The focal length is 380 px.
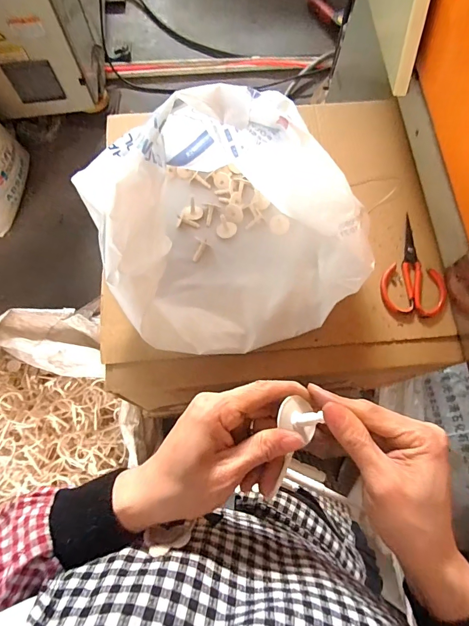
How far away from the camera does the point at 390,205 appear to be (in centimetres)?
69.2

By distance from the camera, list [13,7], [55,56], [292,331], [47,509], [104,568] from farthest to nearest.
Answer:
[55,56]
[13,7]
[292,331]
[47,509]
[104,568]

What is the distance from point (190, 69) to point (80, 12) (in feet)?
1.737

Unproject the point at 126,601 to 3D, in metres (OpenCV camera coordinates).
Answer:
(-0.060, 0.161, 0.220)

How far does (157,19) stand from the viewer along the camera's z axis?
1.428 meters

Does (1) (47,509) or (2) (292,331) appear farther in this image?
(2) (292,331)

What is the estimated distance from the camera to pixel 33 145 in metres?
1.375

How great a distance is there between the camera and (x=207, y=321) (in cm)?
60.8

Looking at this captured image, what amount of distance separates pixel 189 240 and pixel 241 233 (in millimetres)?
94

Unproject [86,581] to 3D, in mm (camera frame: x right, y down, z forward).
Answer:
(-89, 162, 238)

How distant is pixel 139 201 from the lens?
17.84 inches

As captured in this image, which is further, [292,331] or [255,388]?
[292,331]

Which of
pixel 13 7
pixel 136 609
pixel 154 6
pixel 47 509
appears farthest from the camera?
pixel 154 6

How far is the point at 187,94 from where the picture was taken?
40.5cm

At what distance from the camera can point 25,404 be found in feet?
3.519

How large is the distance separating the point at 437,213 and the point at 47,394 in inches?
41.88

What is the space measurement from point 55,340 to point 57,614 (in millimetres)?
912

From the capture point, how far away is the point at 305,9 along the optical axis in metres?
1.469

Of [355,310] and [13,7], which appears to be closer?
[355,310]

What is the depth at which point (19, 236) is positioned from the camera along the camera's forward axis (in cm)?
151.3

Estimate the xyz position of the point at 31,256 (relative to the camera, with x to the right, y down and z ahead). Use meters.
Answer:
(-0.822, -0.228, 1.573)

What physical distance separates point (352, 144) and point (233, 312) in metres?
0.386

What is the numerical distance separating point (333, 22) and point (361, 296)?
4.567 ft
